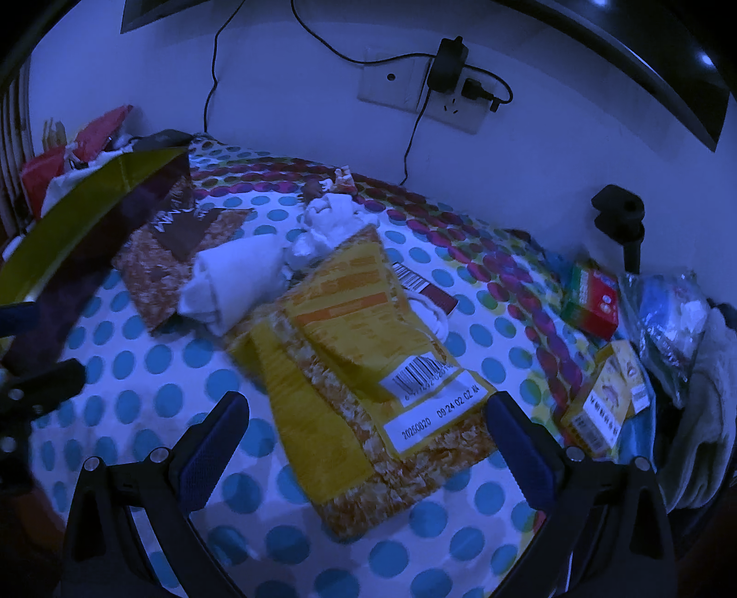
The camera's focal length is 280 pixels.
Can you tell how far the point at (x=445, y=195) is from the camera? 37.7 cm.
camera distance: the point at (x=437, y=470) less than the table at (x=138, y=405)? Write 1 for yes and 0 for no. 1
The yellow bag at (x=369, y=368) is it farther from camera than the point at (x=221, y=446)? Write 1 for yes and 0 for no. 1
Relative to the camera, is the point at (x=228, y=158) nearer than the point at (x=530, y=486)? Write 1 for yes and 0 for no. 0
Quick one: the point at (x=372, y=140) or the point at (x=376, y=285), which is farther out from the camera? The point at (x=372, y=140).
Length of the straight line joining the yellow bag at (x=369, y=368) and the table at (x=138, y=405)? 15.8 cm.
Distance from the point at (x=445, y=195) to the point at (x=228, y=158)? 35.0 cm.
